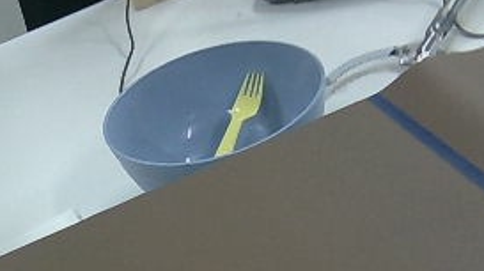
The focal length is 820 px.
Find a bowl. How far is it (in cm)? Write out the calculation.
Location: (163, 130)
Endpoints: (110, 147), (317, 59)
Span in pixels = √((317 − 110)² + (147 − 59)²) = 225 px
Actual span ≈ 19.4 cm
Depth = focal length × actual span ÷ span in pixels = 820 × 19.4 ÷ 225 = 70.7 cm
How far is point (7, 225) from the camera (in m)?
0.837
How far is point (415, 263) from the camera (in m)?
0.480
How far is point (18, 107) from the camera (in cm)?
103.5
